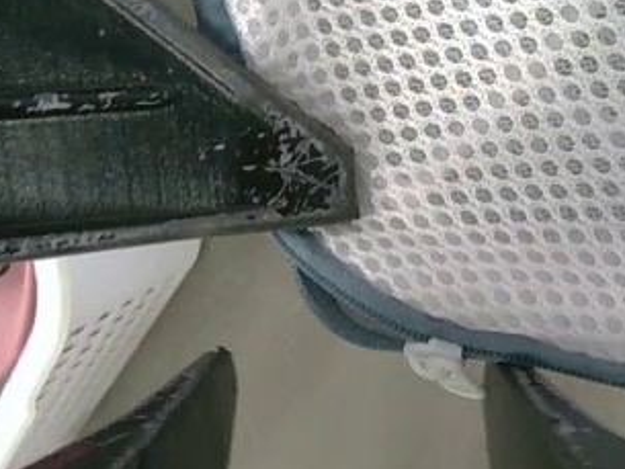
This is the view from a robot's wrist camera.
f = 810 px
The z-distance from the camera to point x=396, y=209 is 0.139 m.
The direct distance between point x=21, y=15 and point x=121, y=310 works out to 0.212 m.
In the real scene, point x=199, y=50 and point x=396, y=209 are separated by 0.042 m, point to point.
